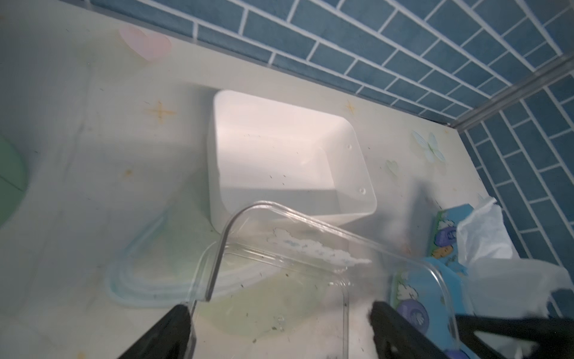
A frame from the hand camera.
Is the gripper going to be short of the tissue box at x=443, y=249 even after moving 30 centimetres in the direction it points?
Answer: No.
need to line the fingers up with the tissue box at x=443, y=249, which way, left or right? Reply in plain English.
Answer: The tissue box at x=443, y=249 is positioned to the gripper's right.
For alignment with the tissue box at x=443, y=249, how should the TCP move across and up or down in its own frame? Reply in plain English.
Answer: To center the tissue box at x=443, y=249 on the tool axis, the gripper moves 26.5 centimetres to the right and 13.7 centimetres down.
